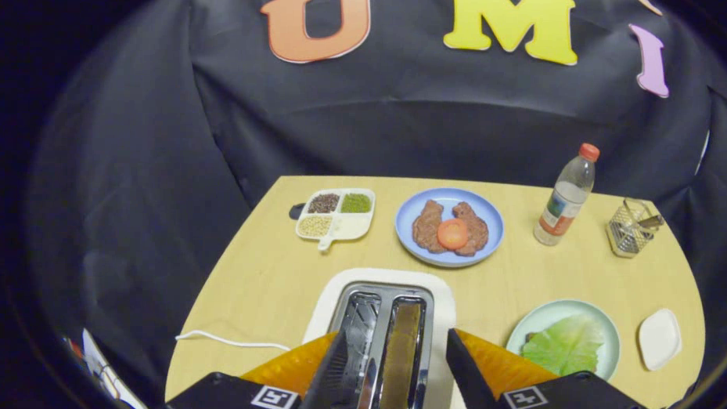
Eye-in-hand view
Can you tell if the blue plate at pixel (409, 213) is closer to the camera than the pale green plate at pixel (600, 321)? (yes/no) no
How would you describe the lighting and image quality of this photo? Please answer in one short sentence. The tabletop is brightly lit, while the corners of the image are darkened.
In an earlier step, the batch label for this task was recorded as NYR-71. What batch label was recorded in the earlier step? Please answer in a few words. NYR-71
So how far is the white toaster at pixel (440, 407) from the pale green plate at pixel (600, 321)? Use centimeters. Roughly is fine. 33 centimetres
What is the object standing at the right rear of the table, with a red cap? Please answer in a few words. A clear plastic bottle
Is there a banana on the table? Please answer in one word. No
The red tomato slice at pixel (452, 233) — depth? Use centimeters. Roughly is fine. 42 centimetres
